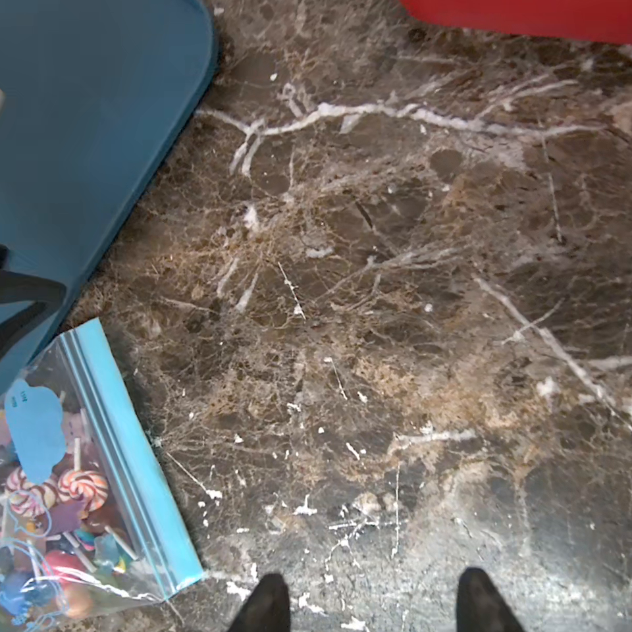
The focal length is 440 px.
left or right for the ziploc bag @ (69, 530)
left
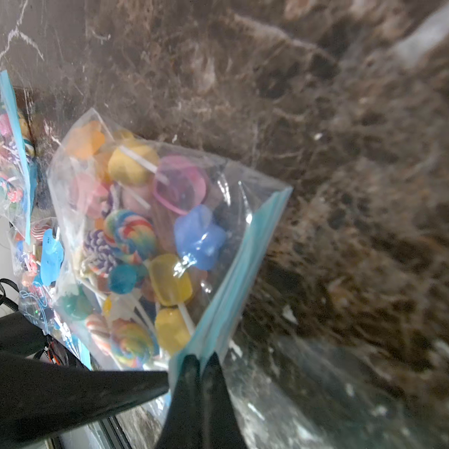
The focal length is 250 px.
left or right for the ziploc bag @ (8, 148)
left
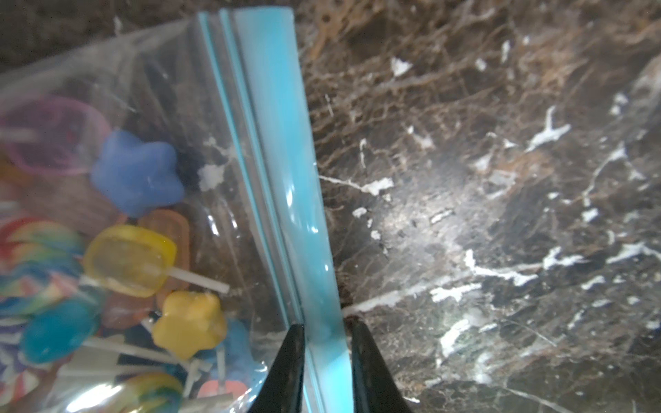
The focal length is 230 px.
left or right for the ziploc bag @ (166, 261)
left
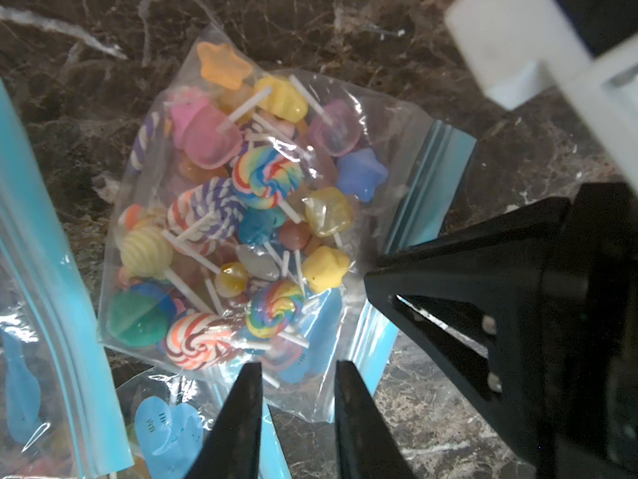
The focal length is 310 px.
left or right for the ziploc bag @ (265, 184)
left
